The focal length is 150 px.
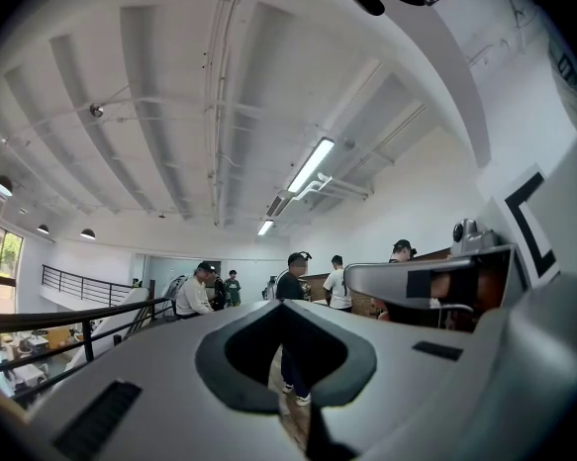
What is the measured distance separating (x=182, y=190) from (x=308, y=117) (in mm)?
3487

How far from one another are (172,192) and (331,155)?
378.0cm

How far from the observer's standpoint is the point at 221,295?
3077mm

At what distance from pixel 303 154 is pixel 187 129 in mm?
2016

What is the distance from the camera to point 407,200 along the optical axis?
2.128 metres

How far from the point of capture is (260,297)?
5011mm

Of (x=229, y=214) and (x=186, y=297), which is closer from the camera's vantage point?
(x=186, y=297)

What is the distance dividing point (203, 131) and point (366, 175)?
10.234 feet

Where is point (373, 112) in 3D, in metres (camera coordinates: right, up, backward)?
(1.198, 1.624, -1.600)

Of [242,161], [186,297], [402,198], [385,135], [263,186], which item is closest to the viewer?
[186,297]

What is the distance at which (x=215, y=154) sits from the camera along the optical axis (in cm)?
215.1

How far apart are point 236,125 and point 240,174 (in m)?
1.169

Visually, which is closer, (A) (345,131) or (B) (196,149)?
(A) (345,131)

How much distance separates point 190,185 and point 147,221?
294.0cm

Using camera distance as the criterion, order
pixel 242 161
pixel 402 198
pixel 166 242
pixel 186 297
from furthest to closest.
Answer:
pixel 166 242
pixel 242 161
pixel 402 198
pixel 186 297

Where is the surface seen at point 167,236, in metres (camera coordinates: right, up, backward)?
(-4.276, -0.236, -4.378)

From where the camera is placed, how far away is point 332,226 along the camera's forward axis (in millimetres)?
3840

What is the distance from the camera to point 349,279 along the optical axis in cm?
12.2

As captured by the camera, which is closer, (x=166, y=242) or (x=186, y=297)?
(x=186, y=297)

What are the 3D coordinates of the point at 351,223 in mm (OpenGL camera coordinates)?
(1429, 167, -3249)

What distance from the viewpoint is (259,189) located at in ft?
11.424

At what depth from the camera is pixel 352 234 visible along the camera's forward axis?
3.198 metres

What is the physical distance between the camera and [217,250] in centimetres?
500.0
